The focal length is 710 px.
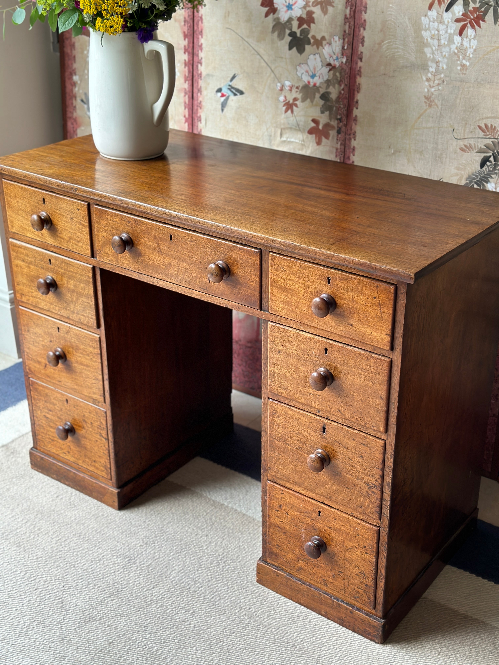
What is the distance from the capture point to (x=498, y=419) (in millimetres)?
1905

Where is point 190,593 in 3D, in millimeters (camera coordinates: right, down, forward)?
(-136, 603, 1645)

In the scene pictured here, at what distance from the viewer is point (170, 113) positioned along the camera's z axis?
7.30ft

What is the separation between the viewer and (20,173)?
167 cm

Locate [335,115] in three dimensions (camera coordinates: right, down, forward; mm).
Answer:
(227, -575, 1886)

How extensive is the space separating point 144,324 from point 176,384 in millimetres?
242

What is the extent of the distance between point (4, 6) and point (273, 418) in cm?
166

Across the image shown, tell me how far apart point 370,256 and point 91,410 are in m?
0.93

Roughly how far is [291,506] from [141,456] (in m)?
0.57

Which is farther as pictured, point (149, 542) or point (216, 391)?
point (216, 391)

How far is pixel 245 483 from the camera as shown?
202 centimetres

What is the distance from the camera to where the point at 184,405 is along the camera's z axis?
206 centimetres

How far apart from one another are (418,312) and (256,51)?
106cm

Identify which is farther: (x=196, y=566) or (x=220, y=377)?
(x=220, y=377)

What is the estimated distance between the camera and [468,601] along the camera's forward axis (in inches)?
63.7

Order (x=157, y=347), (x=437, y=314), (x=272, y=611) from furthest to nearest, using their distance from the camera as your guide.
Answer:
(x=157, y=347), (x=272, y=611), (x=437, y=314)

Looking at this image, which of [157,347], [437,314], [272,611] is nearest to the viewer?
[437,314]

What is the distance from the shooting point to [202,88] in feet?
6.93

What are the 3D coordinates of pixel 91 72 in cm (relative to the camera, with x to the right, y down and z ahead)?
(-38, -63, 172)

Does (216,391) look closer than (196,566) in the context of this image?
No

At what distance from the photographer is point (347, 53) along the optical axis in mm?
1805

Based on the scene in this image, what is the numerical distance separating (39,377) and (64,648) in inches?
28.1

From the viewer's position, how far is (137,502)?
6.38 feet
